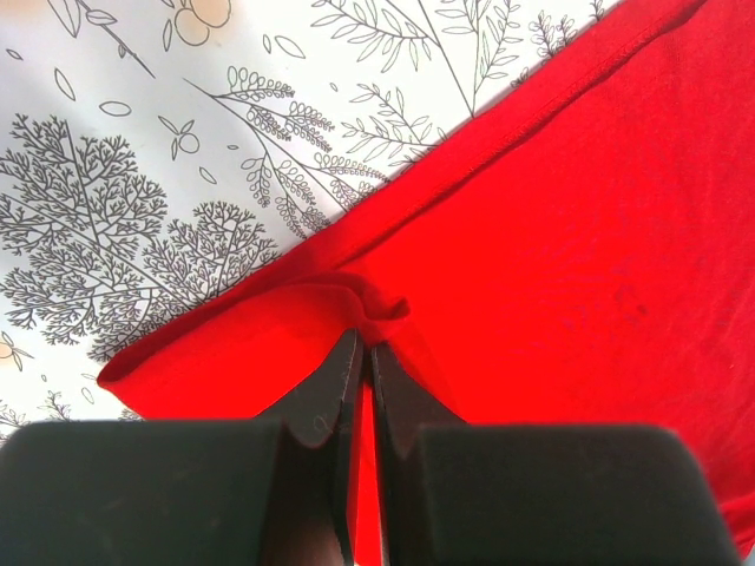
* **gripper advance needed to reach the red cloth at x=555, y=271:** 51mm
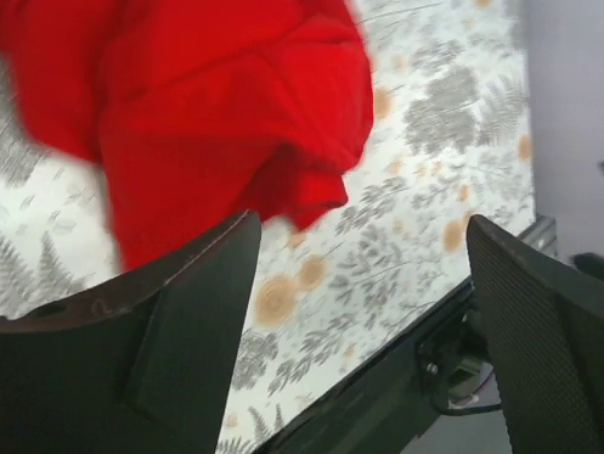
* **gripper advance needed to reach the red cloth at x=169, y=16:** 133mm
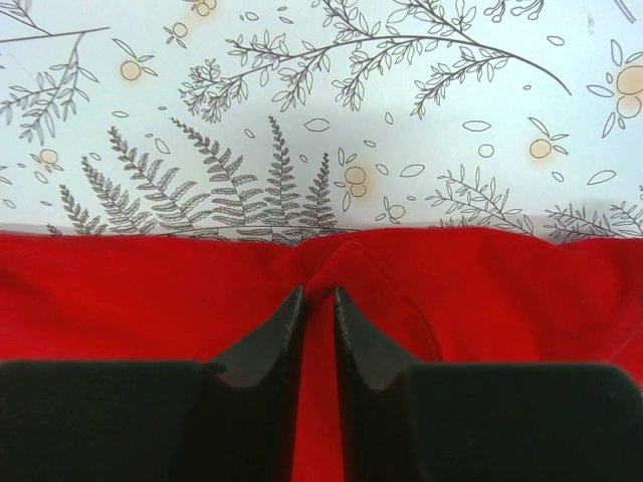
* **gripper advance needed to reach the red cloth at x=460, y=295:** 12mm
